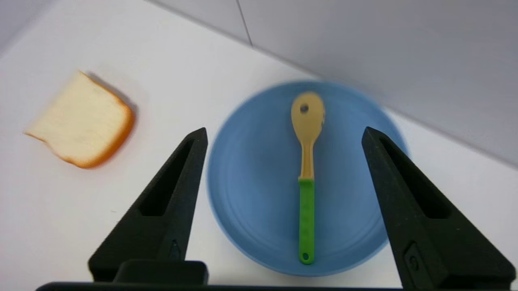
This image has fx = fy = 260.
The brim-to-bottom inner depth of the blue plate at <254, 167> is 16 millimeters.
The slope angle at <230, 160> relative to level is 20 deg.
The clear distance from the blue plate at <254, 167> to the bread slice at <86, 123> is 128 millimeters.
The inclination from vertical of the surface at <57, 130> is 89 deg.
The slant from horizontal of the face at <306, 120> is 8 deg.
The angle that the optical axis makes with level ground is 65 deg.
